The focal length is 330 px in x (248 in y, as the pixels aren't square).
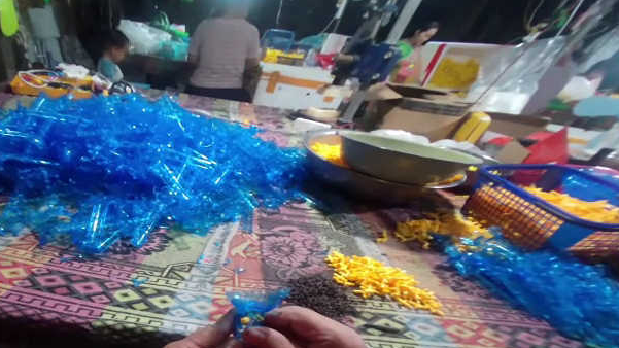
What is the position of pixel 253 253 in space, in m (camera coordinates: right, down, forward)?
(-0.075, 0.153, 0.470)

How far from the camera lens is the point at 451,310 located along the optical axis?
480 millimetres

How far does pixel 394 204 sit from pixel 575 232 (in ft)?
0.89

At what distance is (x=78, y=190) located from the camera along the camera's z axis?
1.542ft

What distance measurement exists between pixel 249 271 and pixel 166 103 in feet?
1.53

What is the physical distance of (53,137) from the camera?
0.49 m

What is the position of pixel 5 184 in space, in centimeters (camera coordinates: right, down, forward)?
(-48.6, 0.2, 43.3)

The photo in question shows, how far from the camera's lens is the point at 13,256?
302 millimetres

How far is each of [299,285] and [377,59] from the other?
104.5cm

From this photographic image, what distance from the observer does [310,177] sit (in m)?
0.79

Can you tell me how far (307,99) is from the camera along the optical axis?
8.361 ft

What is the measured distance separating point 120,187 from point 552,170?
862 millimetres

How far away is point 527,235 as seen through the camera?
0.71m

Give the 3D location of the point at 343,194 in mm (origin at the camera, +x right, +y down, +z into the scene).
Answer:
(72, 64, 796)

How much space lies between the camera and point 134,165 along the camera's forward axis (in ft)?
1.69

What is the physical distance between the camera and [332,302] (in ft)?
1.32

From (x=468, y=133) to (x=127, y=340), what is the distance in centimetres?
134.2
